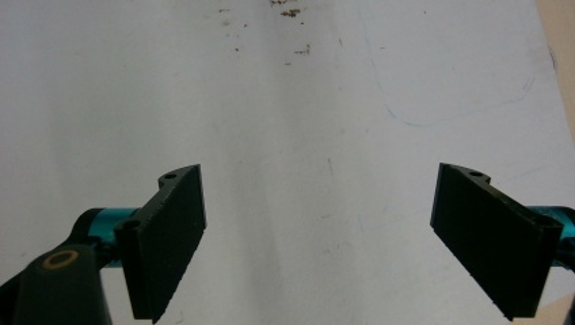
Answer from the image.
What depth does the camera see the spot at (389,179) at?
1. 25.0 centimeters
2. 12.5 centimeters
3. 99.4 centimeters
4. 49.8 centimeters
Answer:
1. 25.0 centimeters
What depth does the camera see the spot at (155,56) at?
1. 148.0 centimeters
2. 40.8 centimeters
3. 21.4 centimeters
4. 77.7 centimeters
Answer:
3. 21.4 centimeters
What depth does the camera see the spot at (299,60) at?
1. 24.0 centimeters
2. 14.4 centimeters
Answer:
1. 24.0 centimeters
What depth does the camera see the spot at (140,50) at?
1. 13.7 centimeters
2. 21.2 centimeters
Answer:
2. 21.2 centimeters
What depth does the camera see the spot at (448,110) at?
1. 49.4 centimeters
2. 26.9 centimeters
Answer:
2. 26.9 centimeters
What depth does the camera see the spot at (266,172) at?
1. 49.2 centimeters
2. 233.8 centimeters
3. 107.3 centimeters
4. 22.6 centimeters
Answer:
4. 22.6 centimeters
